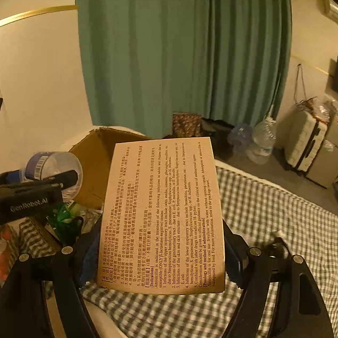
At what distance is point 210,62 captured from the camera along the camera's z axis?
148.3 centimetres

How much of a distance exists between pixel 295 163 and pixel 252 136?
54.1 cm

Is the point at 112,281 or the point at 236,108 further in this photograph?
the point at 236,108

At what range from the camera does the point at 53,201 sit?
0.377ft

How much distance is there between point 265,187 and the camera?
388mm

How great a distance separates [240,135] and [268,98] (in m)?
0.647

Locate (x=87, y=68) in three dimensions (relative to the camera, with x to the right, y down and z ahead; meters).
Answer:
(-0.368, -0.469, 0.578)

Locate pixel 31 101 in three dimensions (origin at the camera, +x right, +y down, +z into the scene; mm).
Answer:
(-419, -214, 339)

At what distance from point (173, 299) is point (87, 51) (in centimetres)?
90.2

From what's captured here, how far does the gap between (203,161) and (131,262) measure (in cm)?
7.6

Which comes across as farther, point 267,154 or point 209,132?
point 209,132

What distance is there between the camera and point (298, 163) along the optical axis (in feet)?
4.058

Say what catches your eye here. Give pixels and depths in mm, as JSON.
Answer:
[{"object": "flat tan medicine box", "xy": [161, 213], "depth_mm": 91}, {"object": "green-and-white checked cloth", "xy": [280, 213], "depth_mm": 339}, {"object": "jar", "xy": [55, 166], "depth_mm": 149}, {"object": "green curtain", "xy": [183, 62], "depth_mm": 1166}]

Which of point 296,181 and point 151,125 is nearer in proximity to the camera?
point 151,125

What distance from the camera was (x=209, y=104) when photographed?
5.917 feet

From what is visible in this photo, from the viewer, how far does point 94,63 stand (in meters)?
0.586

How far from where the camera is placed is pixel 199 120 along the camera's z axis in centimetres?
161.4

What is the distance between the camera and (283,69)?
3.702 ft
